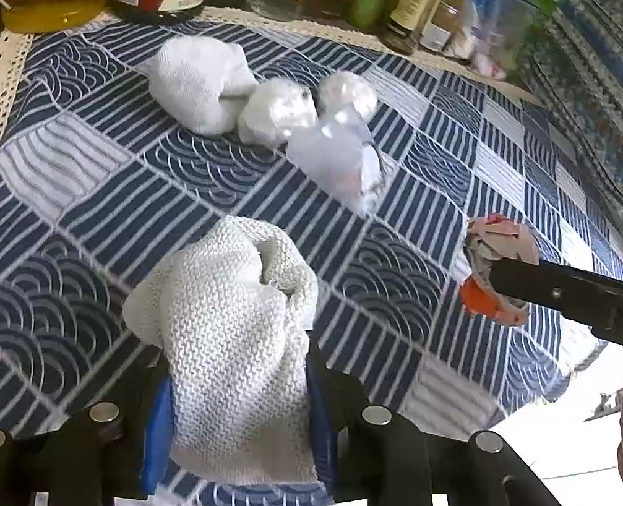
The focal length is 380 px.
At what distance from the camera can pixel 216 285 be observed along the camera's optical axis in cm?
10.1

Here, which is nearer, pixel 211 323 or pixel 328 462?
pixel 328 462

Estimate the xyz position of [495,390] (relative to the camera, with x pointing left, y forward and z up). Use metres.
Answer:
(-0.137, 0.243, -0.098)

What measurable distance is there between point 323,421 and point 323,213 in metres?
0.189

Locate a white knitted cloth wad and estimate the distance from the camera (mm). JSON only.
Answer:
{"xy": [236, 330], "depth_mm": 95}

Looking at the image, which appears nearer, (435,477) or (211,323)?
(435,477)

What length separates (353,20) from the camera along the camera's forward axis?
442 mm

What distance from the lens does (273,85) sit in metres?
0.221

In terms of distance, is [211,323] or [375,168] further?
[375,168]

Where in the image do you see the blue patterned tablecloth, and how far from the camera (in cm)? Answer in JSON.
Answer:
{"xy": [57, 181], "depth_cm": 19.1}

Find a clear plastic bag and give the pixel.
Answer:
(335,166)

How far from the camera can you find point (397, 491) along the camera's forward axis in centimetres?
5.8

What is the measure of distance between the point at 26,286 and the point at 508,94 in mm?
697

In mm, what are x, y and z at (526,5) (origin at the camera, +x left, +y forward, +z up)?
(-369, 449, 385)

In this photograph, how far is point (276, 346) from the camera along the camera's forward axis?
0.095 metres

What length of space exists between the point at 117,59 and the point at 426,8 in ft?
1.196

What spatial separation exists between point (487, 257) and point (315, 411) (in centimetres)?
14.3

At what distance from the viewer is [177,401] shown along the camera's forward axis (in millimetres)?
91

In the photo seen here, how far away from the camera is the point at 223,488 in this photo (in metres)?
0.152

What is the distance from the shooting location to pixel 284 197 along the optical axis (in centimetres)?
25.2
